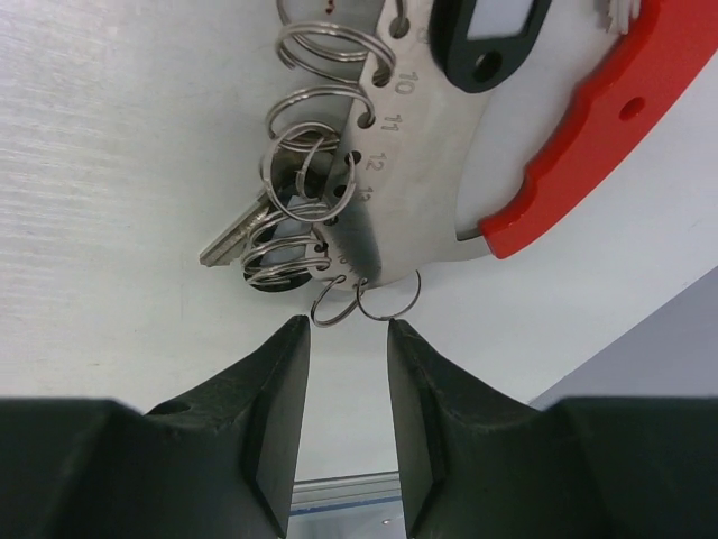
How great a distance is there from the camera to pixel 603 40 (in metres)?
0.10

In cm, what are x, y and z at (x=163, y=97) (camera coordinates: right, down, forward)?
(-4.0, -3.5, 9.0)

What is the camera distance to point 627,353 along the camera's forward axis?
28.4 centimetres

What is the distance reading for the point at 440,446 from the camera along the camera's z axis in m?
0.06

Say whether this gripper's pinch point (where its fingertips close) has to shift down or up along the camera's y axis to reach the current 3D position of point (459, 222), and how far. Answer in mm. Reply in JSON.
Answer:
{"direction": "up", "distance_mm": 33}

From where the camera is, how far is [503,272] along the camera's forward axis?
17.0 centimetres

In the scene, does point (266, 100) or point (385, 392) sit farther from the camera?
point (385, 392)

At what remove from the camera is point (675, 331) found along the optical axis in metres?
0.26

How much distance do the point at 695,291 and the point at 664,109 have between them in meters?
0.18

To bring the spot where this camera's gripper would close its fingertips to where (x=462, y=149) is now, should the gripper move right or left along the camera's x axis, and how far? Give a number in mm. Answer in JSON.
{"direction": "right", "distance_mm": 30}

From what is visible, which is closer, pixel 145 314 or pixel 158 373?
pixel 145 314

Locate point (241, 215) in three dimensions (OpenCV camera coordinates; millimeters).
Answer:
(-31, -14, 119)

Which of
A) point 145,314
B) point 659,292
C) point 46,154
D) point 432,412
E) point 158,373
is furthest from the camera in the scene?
point 659,292

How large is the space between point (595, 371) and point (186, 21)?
12.45 inches

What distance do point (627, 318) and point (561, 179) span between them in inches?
5.70

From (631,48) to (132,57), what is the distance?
0.354ft

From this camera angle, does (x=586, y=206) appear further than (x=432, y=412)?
Yes

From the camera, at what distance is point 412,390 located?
0.288 feet

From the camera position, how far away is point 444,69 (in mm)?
89

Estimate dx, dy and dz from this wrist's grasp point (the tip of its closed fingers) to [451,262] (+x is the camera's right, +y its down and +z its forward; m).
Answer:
(0.037, -0.021, 0.008)

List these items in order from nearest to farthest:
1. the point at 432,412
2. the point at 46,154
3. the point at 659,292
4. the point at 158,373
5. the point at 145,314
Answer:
the point at 432,412
the point at 46,154
the point at 145,314
the point at 158,373
the point at 659,292

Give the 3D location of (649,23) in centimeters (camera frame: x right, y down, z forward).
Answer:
(6.4, -5.4, 9.6)

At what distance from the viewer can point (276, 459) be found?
0.09 meters

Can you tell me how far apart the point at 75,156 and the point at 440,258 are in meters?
0.10

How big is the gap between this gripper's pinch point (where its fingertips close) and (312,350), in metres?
0.04

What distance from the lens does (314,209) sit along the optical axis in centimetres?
11.3
